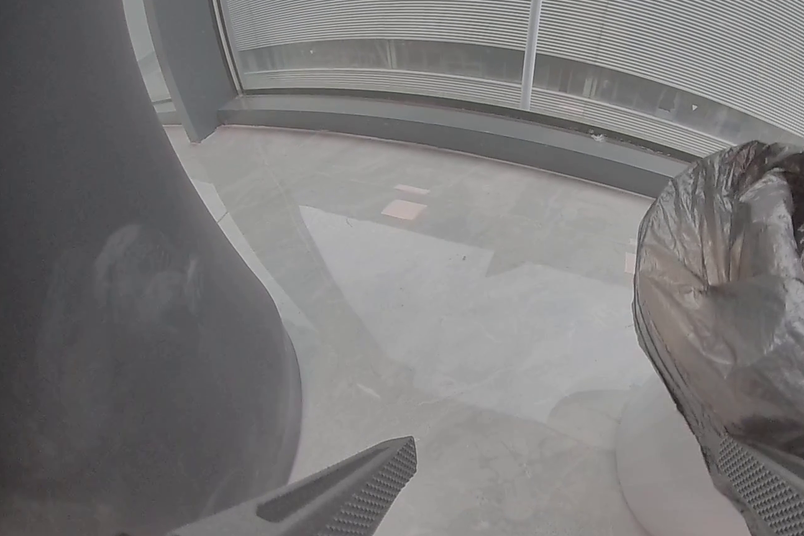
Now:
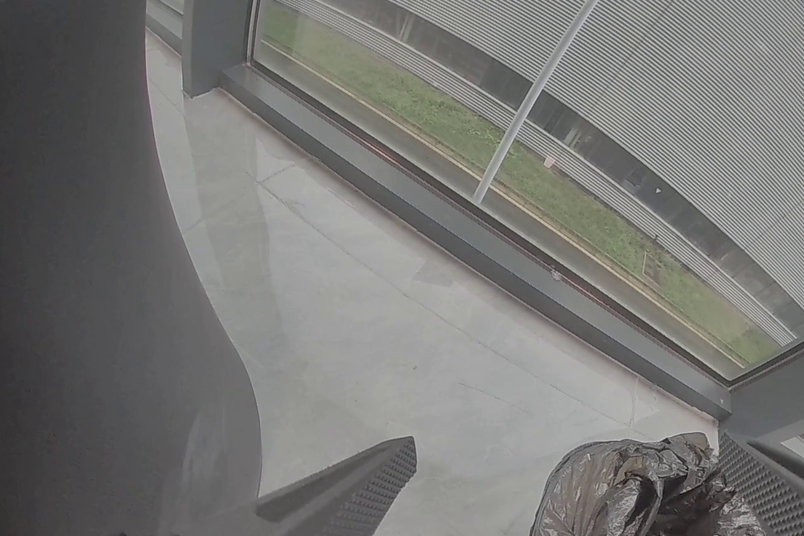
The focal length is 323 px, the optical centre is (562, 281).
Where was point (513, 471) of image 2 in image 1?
[612, 344]
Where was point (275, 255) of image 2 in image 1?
[301, 208]
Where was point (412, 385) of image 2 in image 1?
[464, 274]
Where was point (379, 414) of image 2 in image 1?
[431, 311]
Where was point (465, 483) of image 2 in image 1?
[553, 368]
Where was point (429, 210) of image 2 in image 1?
[443, 121]
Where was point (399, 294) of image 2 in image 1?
[433, 200]
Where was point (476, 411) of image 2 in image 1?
[547, 286]
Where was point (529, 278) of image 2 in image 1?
[569, 146]
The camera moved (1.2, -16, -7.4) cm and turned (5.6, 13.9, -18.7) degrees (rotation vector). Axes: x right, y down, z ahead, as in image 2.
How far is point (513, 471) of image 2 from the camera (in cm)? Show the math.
Match in image 1: (612, 344)
Lens distortion: too large to triangulate
Depth ≈ 39.6 cm
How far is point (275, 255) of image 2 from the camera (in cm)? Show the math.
Match in image 1: (301, 208)
Lens distortion: too large to triangulate
Depth ≈ 36.8 cm
